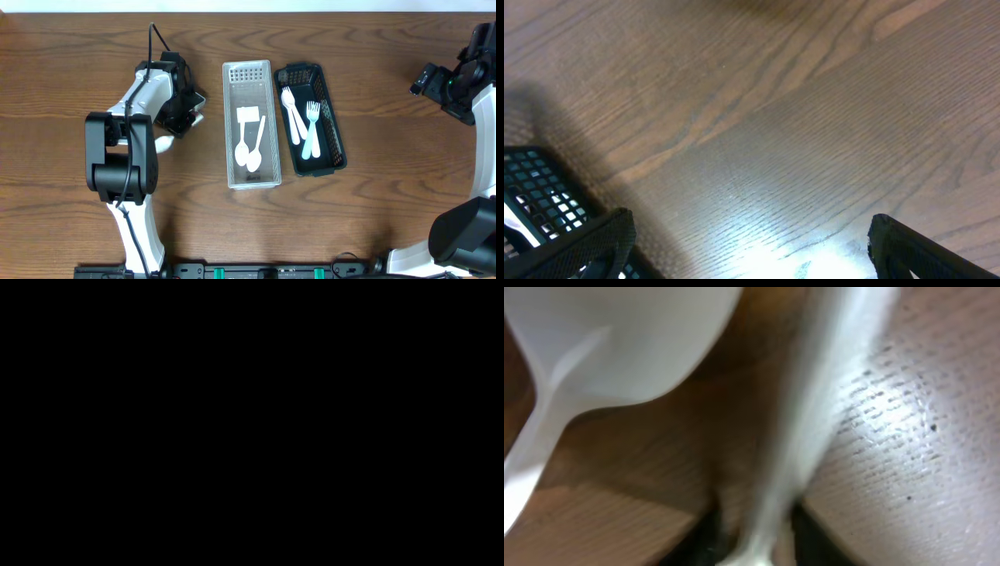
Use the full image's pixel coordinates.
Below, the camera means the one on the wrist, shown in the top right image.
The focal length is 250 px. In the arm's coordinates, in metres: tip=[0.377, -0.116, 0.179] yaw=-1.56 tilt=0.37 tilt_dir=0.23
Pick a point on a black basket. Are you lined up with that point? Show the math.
Black basket: pixel (535, 190)
Spot straight below the gripper: (764, 158)
Offset right in the picture ≈ -0.234 m
Offset up in the picture ≈ -0.031 m
Picture right, in the arm's axes = (cos(yaw), sin(yaw)) = (cos(-1.56), sin(-1.56)) = (0.011, -1.000)
Picture up, in the arm's axes = (-sin(yaw), cos(yaw)) = (1.000, 0.011)
Move = offset right × picture right + offset up × picture up = -0.234 × (0.011, -1.000) + (-0.031) × (1.000, 0.011) = (-0.034, 0.234) m
Target = tip + move = (0.377, -0.116) + (-0.034, 0.234) = (0.343, 0.118) m
Distance to move = √((-0.034)² + 0.234²) = 0.236 m
Lined up (within 0.02 m)? 0.236 ≥ 0.02, so no
